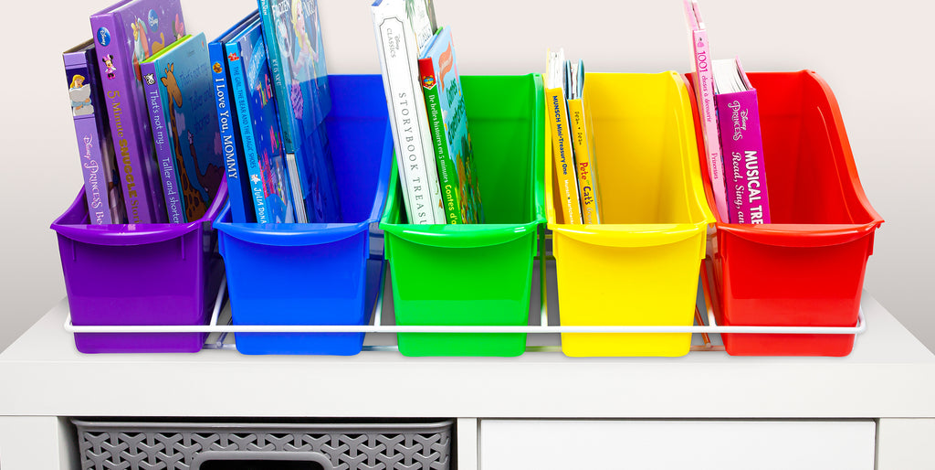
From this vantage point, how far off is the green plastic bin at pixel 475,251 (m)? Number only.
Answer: 1.110
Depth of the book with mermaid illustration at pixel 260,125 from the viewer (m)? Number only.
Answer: 1.126
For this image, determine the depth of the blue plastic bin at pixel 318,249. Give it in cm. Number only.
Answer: 111.6
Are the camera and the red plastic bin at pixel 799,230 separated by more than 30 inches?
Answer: yes
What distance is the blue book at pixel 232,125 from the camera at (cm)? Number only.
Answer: 110.4
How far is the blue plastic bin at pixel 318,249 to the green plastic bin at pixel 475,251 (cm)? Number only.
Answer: 13.7
